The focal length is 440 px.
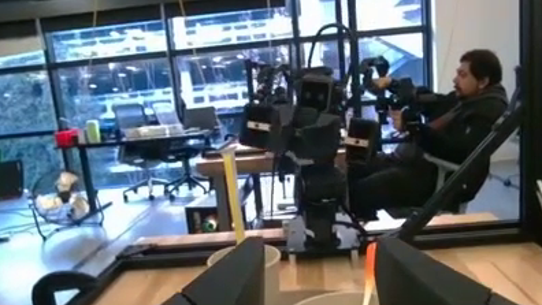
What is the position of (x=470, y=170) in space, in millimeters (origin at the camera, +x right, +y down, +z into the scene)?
(335, 30, 735)

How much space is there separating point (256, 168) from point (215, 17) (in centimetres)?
292.3

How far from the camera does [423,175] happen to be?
2.276 metres

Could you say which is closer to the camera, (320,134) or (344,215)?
(320,134)

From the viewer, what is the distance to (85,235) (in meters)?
4.005

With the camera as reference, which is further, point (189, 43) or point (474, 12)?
point (189, 43)

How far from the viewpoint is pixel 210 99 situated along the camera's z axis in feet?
15.163

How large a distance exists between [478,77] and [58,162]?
4156 mm

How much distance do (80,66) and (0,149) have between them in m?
1.243

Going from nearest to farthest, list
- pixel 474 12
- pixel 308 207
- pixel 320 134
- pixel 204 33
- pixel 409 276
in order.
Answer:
pixel 409 276 → pixel 320 134 → pixel 308 207 → pixel 474 12 → pixel 204 33

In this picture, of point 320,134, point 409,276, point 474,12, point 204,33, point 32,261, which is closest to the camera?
point 409,276

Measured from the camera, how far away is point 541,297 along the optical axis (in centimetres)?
55.6

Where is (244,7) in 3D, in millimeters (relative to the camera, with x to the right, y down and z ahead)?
(-263, -1437, 4517)

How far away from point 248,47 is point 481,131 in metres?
2.846

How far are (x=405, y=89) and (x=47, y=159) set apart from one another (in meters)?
3.953

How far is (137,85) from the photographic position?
4.665 metres

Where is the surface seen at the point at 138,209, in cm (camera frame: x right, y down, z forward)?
(-140.6, 61.7, 472.7)

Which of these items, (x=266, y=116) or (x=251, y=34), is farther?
(x=251, y=34)

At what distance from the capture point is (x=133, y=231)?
3985 mm

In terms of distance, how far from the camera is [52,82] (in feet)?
15.412

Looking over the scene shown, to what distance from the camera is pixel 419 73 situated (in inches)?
174.60

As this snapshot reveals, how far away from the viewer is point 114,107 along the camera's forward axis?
468.0cm

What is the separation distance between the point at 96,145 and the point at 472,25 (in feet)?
12.486
